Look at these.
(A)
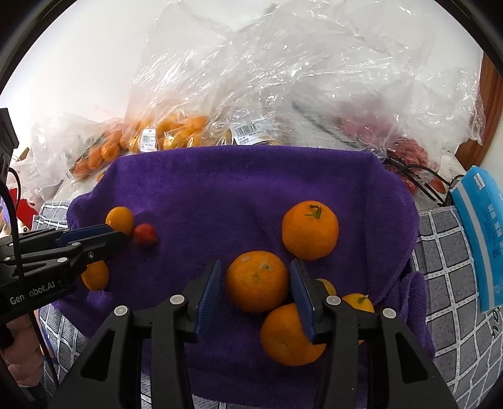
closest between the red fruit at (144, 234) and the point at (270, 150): the red fruit at (144, 234)
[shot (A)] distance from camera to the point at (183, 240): 16.5 cm
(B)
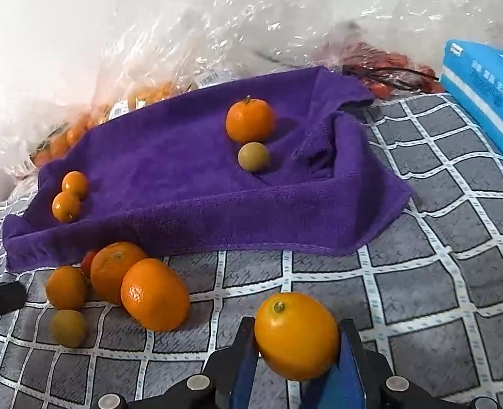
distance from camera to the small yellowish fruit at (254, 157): 22.0 cm
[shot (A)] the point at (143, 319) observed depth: 6.4 cm
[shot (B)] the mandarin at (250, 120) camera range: 24.6 cm
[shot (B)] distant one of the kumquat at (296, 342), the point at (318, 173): the point at (318, 173)
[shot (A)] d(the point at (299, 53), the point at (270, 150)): 10.5 cm
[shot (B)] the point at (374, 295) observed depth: 12.7 cm
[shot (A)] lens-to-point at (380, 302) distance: 10.3 cm
